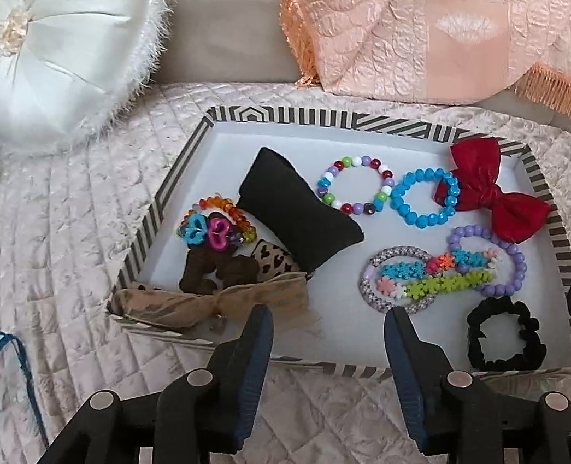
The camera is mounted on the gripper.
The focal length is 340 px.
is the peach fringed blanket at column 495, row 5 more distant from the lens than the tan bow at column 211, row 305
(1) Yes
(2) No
1
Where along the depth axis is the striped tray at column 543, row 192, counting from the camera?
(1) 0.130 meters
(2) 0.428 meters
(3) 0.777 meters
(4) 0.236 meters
4
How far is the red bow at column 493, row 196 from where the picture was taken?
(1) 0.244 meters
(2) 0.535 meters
1
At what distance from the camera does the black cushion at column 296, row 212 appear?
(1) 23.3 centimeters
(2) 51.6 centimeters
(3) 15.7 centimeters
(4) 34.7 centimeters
1
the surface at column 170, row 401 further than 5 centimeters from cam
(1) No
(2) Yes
2
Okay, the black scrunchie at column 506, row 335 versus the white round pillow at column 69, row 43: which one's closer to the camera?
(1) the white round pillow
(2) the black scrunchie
2
